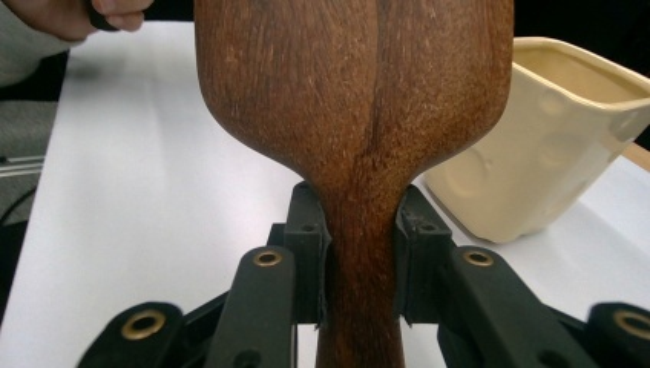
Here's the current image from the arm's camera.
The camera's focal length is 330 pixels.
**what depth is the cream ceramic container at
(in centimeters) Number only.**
15.2

